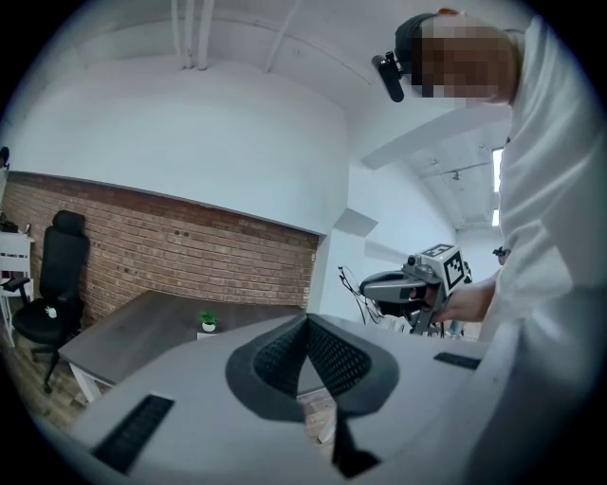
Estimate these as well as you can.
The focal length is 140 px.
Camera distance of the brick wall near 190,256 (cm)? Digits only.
88.1
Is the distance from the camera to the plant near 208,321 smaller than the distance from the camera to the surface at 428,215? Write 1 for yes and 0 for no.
1
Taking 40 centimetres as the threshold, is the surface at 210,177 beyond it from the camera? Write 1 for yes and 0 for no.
1
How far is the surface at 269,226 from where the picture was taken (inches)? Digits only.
45.2
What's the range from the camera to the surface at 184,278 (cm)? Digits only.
85.5
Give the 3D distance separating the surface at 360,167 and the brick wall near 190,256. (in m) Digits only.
1.578
